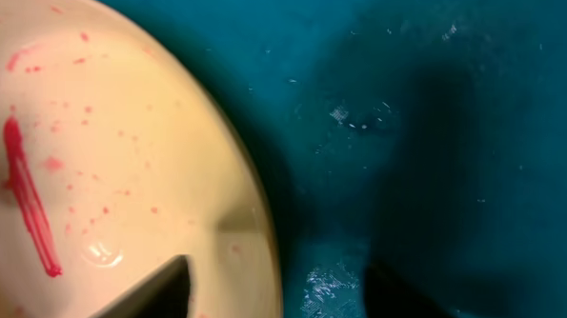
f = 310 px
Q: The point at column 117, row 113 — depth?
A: About 10.9 cm.
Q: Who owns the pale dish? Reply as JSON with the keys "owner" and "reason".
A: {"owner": null, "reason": "The photo can't show who owns the dish, so I can't tell."}
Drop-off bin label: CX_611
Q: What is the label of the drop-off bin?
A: The drop-off bin's label is CX_611.
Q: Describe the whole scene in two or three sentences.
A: A pale, round-edged dish with red specks and a long red piece on it sits at the left, partly out of view. The rest of the view is a dark teal surface scattered with small pale specks. Two blurry dark shapes, likely the gripper's fingertips, show at the bottom edge.
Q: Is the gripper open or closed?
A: It looks open.
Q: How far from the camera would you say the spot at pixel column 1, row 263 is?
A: Roughly 14.7 cm.
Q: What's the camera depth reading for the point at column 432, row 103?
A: That's 8.1 cm.
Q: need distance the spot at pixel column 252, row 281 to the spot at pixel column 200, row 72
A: 7.2 cm or so.
